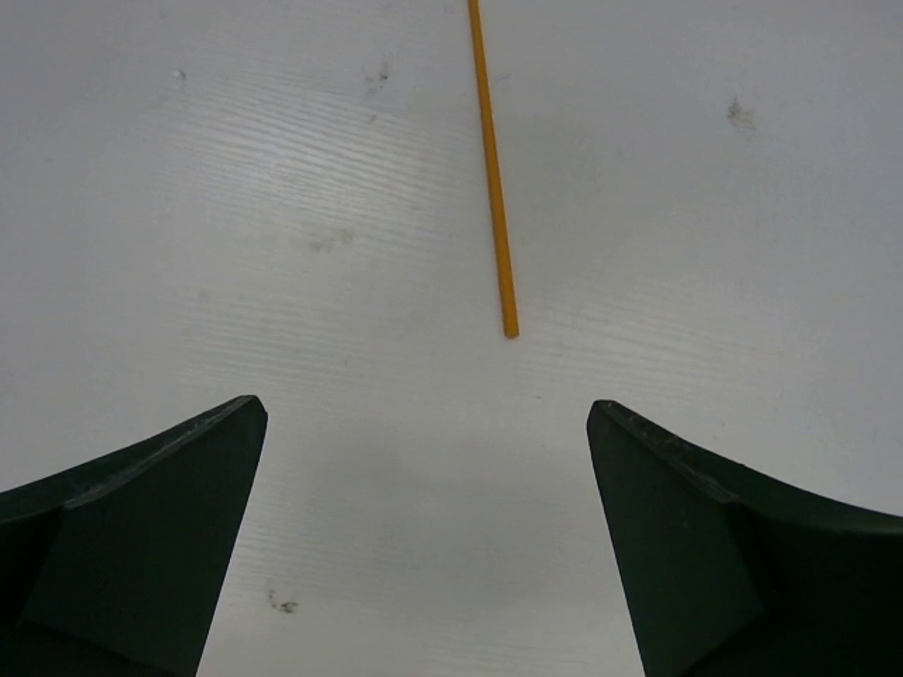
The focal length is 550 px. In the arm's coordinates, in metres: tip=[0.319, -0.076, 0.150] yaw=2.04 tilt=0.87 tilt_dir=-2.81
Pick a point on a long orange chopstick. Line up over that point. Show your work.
Long orange chopstick: pixel (494, 172)
Going straight down, the gripper lands at: (393, 374)
Error right in the image ≈ 0.051 m
Error up in the image ≈ 0.103 m
Image right, in the arm's axes = (cos(yaw), sin(yaw)) = (cos(2.04), sin(2.04)) = (-0.452, 0.892)
Image up, in the arm's axes = (-sin(yaw), cos(yaw)) = (-0.892, -0.452)
Move = error right × image right + error up × image up = 0.051 × (-0.452, 0.892) + 0.103 × (-0.892, -0.452) = (-0.115, -0.001) m
Goal = tip + move = (0.319, -0.076) + (-0.115, -0.001) = (0.204, -0.077) m
Length of the move = √((-0.115)² + (-0.001)²) = 0.115 m
Lined up before the move (within 0.02 m)? 0.115 ≥ 0.02, so no
